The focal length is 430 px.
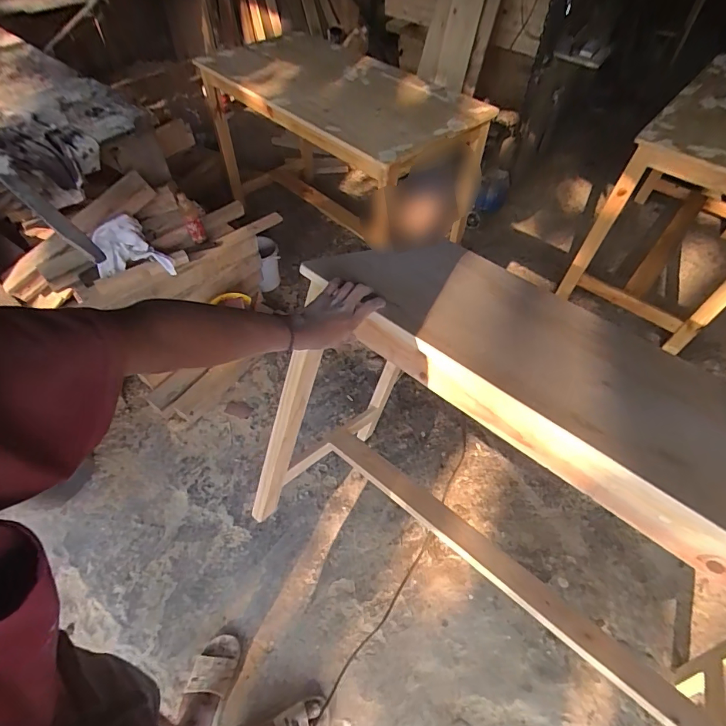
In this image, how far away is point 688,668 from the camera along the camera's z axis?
111.8 centimetres

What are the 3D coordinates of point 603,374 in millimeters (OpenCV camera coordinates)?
(423, 20, 748)

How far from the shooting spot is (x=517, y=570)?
1.105m

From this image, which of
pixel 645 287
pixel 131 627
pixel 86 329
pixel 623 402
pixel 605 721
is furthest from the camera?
pixel 645 287

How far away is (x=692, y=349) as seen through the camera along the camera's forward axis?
2202mm

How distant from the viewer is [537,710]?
111.7cm

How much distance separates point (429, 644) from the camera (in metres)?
1.201

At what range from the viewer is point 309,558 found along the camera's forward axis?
1.323 metres

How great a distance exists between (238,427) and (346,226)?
4.064 feet

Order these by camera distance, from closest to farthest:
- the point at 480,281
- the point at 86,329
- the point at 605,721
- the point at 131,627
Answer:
the point at 86,329, the point at 480,281, the point at 605,721, the point at 131,627

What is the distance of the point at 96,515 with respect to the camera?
1.438 metres

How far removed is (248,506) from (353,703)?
63.1 cm

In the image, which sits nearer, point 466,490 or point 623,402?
point 623,402

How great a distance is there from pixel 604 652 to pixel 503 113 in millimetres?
2114

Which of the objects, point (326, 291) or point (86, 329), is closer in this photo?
point (86, 329)

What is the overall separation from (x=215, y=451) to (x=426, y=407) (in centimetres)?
79.9

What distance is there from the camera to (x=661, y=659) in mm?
1201

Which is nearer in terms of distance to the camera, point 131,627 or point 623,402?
point 623,402

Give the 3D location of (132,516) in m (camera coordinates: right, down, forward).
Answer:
(-0.759, 0.506, 1.401)

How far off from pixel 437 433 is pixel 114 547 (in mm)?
1147

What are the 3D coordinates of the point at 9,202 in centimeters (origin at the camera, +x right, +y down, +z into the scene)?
(-128.6, -58.5, 154.8)

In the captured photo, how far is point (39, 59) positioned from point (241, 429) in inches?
68.52

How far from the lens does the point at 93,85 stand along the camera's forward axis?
1632 millimetres
